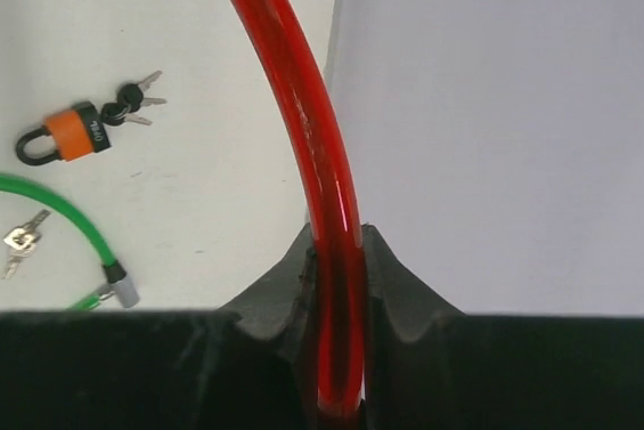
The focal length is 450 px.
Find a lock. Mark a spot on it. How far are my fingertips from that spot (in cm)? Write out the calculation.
Where the fingertips would meet: pixel (342, 231), depth ≈ 14.9 cm
Lock: pixel (78, 132), depth ≈ 40.0 cm
Forward = object depth − fingertip depth = 40.0 − 14.9 = 25.1 cm
Right of the fingertips ≈ -24.3 cm
Down from the fingertips ≈ -5.9 cm
Straight-line distance = √(forward² + right² + down²) = √(25.1² + (-24.3)² + (-5.9)²) = 35.4 cm
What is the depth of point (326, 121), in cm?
10.6
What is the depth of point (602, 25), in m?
0.456
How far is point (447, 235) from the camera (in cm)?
62.0
